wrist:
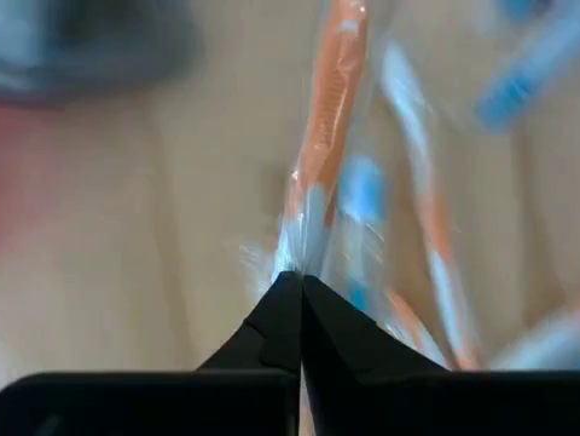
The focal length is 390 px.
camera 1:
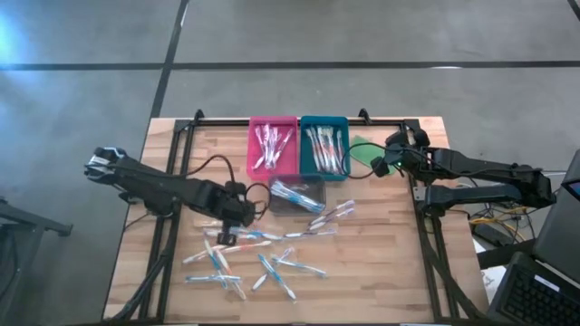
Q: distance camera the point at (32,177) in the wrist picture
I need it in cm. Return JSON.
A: {"estimate_cm": 21}
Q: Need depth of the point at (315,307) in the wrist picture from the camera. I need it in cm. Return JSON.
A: {"estimate_cm": 8}
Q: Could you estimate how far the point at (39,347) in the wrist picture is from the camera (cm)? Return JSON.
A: {"estimate_cm": 22}
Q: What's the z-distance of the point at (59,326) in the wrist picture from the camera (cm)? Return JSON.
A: {"estimate_cm": 22}
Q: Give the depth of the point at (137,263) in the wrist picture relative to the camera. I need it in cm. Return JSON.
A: {"estimate_cm": 21}
